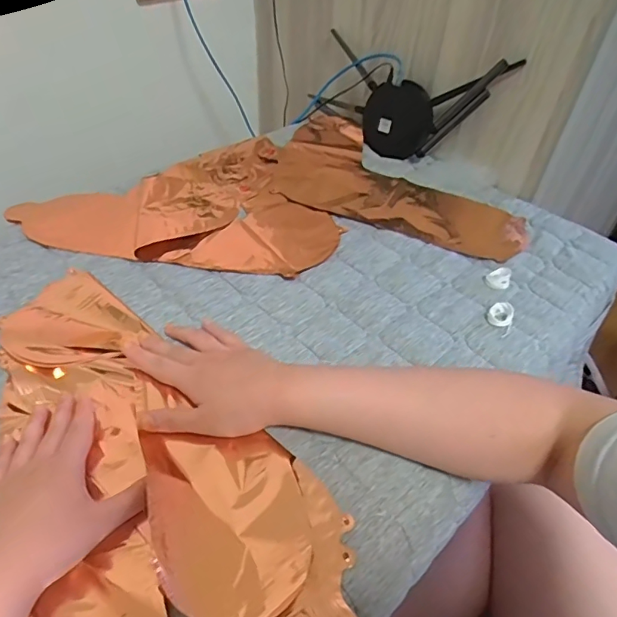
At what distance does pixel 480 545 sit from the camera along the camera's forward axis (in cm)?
56.4

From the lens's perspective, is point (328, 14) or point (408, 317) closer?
point (408, 317)

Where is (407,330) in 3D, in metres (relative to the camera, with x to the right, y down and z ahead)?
(0.106, 0.024, 0.512)

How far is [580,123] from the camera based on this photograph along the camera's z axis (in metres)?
0.867

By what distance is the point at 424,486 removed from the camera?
40.2 cm

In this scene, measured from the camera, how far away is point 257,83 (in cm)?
95.9

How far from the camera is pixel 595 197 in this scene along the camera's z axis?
102.3 cm

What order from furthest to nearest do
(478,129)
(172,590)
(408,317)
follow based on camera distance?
(478,129), (408,317), (172,590)

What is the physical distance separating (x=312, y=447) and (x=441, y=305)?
0.226 meters

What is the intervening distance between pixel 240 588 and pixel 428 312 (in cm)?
33.4

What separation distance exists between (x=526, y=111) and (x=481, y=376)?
16.76 inches

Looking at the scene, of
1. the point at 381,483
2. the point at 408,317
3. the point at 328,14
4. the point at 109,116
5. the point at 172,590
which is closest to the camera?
the point at 172,590

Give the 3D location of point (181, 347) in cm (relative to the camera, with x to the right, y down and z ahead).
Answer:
(-12.6, 3.9, 47.1)

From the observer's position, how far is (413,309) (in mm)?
539

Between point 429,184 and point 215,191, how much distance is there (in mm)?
325

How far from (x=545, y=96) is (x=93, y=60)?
0.717 metres

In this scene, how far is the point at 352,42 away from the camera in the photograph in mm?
773

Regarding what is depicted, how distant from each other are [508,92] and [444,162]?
0.436 ft

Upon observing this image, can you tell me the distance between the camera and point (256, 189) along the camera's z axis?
67.5 centimetres

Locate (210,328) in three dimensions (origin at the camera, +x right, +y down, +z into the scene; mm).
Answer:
(-102, 21, 497)

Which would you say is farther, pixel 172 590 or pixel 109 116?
pixel 109 116

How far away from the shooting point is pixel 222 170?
71.1 centimetres

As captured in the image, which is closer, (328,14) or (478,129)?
(478,129)
